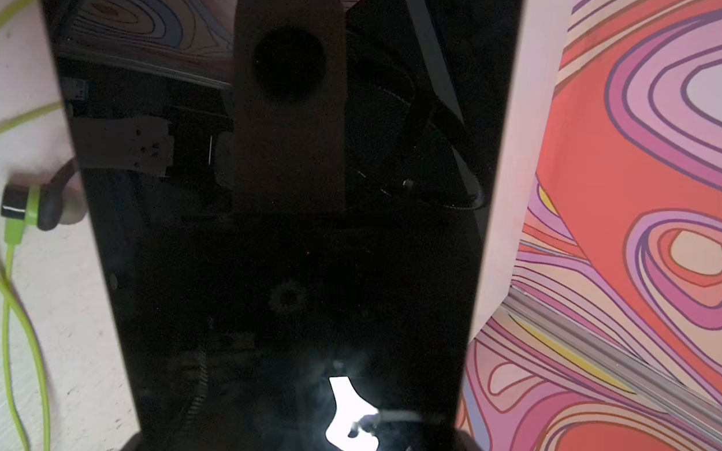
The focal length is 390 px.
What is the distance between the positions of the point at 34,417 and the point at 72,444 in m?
0.03

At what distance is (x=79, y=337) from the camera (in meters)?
0.14

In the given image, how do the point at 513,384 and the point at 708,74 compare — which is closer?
the point at 708,74

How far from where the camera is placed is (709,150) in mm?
448

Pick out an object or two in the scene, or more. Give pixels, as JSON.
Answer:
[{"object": "phone", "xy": [276, 257]}]

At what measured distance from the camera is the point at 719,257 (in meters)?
0.51

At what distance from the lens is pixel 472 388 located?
729 millimetres

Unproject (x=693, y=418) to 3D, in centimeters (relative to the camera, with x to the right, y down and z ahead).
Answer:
(48.3, 27.2, 66.9)

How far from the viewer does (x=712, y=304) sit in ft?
1.83

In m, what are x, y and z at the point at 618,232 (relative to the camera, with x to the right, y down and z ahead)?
(0.325, 0.010, 0.573)

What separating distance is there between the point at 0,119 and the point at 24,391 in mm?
106

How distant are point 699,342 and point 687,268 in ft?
0.43

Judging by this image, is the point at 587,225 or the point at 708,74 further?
the point at 587,225

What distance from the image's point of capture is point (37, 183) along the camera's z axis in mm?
113

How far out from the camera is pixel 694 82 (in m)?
0.42

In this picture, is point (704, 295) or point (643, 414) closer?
point (704, 295)

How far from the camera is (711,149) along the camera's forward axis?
0.45 metres

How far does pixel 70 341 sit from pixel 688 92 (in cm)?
52.9
